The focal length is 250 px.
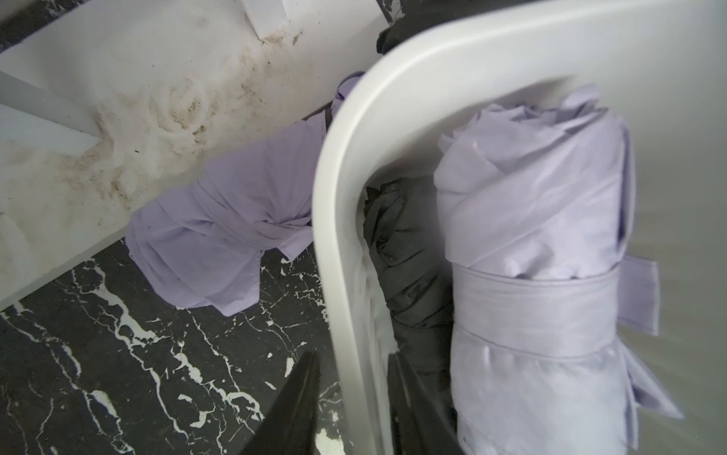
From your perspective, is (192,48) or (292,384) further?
(192,48)

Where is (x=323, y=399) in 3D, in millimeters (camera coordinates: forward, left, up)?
(202, 25, -132)

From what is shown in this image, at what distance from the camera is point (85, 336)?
0.201 m

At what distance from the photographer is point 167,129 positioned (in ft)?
0.610

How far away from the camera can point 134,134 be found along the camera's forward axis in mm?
186

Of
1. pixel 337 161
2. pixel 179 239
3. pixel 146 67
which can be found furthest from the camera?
pixel 146 67

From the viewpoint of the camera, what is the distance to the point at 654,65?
8.4cm

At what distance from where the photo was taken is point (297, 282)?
0.660 ft

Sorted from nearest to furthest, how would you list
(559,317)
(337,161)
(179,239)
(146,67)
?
(337,161) → (559,317) → (179,239) → (146,67)

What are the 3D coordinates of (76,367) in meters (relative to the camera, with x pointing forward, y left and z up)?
(0.201, 0.221, -0.109)

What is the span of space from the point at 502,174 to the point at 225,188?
143 mm

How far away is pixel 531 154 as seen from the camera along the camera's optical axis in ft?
0.288

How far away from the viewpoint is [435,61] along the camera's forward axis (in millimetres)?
70

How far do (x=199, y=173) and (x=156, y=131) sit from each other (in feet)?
0.140

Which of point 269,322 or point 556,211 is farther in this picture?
point 269,322

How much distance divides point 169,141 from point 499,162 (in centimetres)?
21.4

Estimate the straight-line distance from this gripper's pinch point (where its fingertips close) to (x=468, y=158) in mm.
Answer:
85

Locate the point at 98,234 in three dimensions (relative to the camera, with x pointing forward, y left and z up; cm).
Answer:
(18.6, 18.8, -0.9)

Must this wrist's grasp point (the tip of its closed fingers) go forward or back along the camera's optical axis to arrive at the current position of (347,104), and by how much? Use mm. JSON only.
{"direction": "back", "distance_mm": 27}

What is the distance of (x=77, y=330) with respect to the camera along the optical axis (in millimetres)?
201

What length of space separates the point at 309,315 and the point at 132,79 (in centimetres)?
21.1

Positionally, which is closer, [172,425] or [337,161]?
[337,161]

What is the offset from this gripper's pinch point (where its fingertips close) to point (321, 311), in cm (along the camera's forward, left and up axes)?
(10.6, 2.7, -1.6)

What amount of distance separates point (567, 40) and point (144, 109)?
0.805ft

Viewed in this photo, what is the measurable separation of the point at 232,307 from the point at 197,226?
5.0 centimetres

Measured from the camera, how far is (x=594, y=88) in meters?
0.086

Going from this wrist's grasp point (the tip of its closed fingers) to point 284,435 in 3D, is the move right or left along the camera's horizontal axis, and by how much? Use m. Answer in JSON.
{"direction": "left", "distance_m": 0.017}
